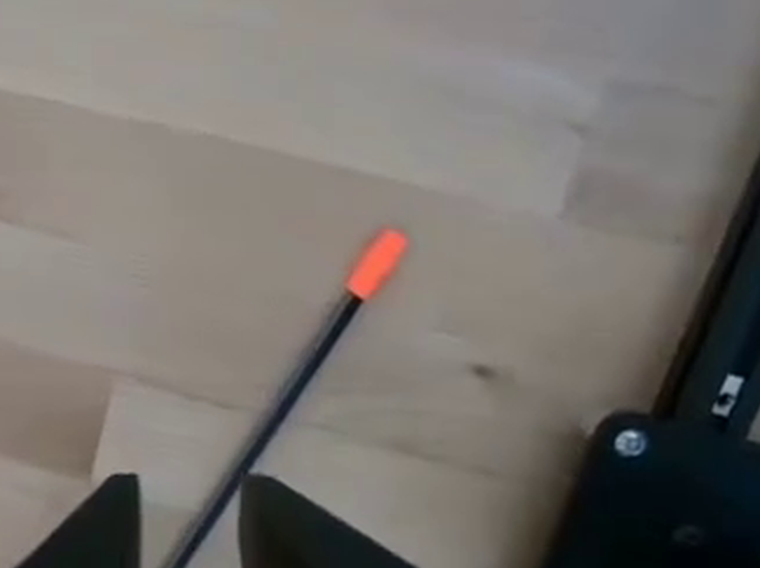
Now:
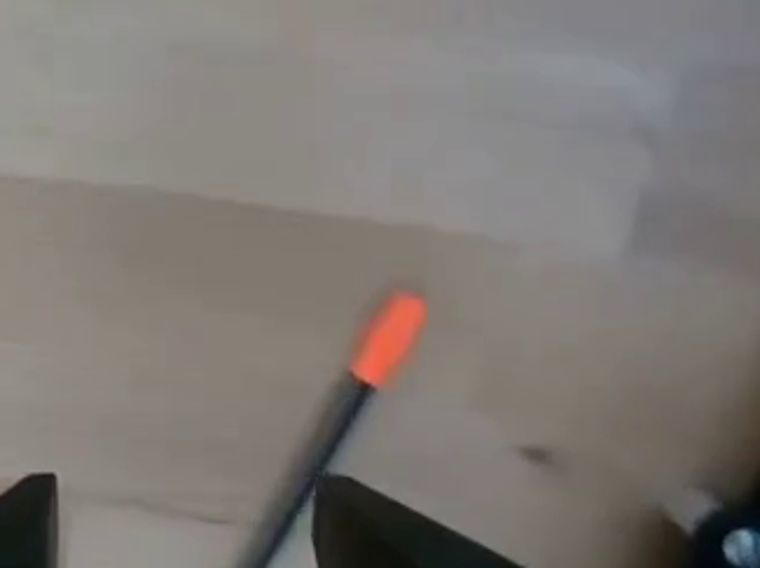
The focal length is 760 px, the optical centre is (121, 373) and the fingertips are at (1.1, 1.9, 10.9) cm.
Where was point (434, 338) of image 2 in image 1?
[413, 267]
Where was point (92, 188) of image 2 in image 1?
[166, 130]
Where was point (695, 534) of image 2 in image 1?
[594, 433]
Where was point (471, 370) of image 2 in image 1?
[438, 294]
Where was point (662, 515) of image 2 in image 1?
[575, 427]
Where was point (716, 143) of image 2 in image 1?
[631, 140]
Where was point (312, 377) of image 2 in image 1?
[314, 289]
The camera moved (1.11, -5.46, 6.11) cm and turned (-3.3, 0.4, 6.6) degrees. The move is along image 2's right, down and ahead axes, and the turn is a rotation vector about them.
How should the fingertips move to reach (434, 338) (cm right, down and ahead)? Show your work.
Match in image 1: (413, 267)
Lens distortion: small
With the camera's turn undone = (413, 267) rotated by (3.3, -0.4, -6.6) degrees = (393, 189)
Disparity in y = 189 - 338 = -149 px
Pixels from centre = 189 - 373 = -184 px
Depth = (focal length * move down - pixels from centre * move ahead) / disparity = (760 * (-5.46) - (-184) * 6.11) / (-149) = (-4149.6 - (-1124.24)) / (-149) = -3025.36 / (-149) = 20.3 cm
Right of the camera = (x - centre x) * depth / focal length = (434 - 121) * 20.3 / 760 = 8.4 cm
Down from the camera = (y - centre y) * depth / focal length = (338 - 373) * 20.3 / 760 = -0.9 cm
From the fingertips = (right, down, depth) - fingertips = (8.4, -0.9, 20.3) - (1.1, 1.9, 10.9) = (7.3, -2.8, 9.4) cm
Is that point where the fingertips would close? no
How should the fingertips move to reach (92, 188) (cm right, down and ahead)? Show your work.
Match in image 1: (166, 130)
Lens distortion: small
With the camera's turn undone = (166, 130) rotated by (3.3, -0.4, -6.6) degrees = (130, 78)
Disparity in y = 78 - 188 = -110 px
Pixels from centre = 78 - 373 = -295 px
Depth = (focal length * move down - pixels from centre * move ahead) / disparity = (760 * (-5.46) - (-295) * 6.11) / (-110) = (-4149.6 - (-1802.45)) / (-110) = -2347.15 / (-110) = 21.3 cm
Right of the camera = (x - centre x) * depth / focal length = (92 - 121) * 21.3 / 760 = -0.8 cm
Down from the camera = (y - centre y) * depth / focal length = (188 - 373) * 21.3 / 760 = -5.2 cm
From the fingertips = (right, down, depth) - fingertips = (-0.8, -5.2, 21.3) - (1.1, 1.9, 10.9) = (-1.9, -7.1, 10.4) cm
Is that point where the fingertips would close? no
